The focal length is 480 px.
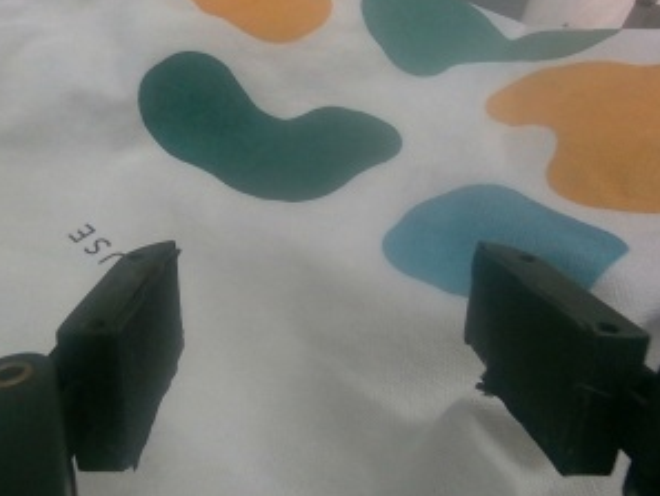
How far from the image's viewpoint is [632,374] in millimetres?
75

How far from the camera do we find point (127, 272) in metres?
0.08

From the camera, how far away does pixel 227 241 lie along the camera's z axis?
7.34 inches

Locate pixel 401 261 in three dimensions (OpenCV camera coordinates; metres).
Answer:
(0.025, 0.005, 0.179)

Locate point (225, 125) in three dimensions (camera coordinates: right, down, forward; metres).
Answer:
(-0.048, -0.056, 0.216)

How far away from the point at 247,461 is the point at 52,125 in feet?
0.55

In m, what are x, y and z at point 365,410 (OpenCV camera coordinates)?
(0.011, 0.050, 0.150)

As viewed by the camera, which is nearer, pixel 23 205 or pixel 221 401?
pixel 221 401

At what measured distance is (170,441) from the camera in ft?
0.45

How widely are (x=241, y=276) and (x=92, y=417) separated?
4.19 inches

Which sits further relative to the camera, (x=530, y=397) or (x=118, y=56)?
(x=118, y=56)

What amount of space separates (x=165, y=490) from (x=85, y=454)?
7.0cm

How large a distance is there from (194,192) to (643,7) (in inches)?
66.83

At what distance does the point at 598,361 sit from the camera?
0.244ft

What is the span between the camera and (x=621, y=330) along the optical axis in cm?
7.5

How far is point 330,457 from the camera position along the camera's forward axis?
0.14 m

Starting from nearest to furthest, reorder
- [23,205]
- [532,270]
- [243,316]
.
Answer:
1. [532,270]
2. [243,316]
3. [23,205]

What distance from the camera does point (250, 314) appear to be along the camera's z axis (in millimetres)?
163

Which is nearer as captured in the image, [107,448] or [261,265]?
[107,448]

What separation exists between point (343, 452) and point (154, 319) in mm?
84

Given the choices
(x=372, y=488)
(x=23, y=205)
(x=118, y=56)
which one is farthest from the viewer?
(x=118, y=56)

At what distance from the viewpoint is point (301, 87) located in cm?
23.1

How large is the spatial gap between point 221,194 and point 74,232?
0.200ft
